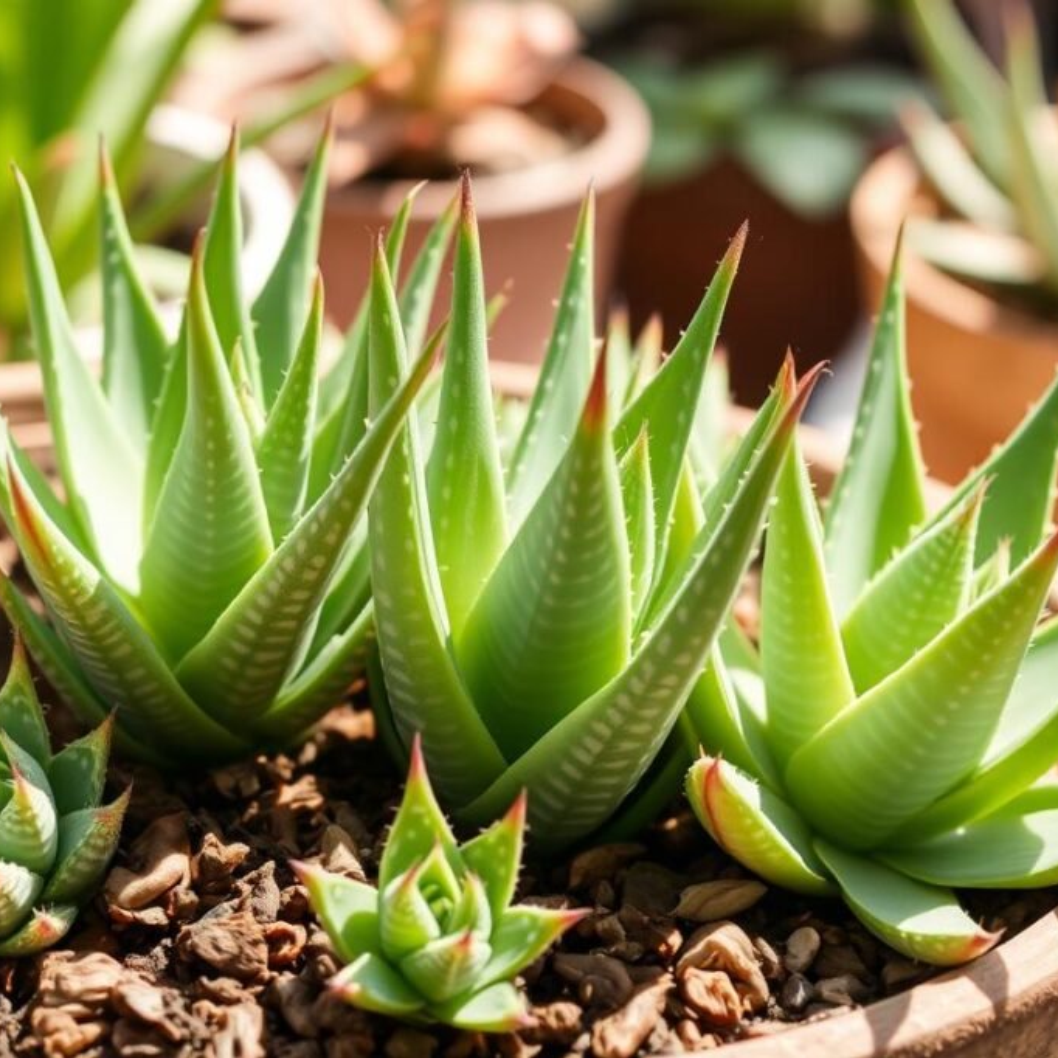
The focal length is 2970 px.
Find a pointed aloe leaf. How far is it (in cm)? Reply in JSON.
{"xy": [416, 591], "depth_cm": 48.0}
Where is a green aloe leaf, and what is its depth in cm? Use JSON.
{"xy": [652, 672], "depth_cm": 46.5}
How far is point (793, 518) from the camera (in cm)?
49.7
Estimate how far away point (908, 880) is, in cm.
50.6
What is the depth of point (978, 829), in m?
0.512
